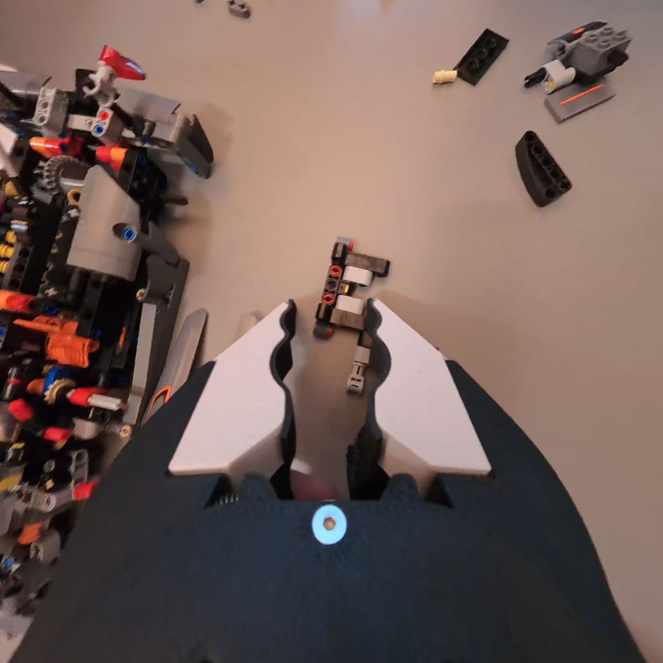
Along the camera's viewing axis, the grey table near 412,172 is 0.161m out.
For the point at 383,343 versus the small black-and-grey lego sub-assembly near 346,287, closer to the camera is the point at 383,343.
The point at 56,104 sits 0.147m from the camera.
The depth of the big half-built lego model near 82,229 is 0.120m.
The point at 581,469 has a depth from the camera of 0.136m.
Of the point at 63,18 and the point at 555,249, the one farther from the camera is the point at 63,18.
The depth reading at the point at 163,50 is 0.184m.
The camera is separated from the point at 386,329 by 0.108m.
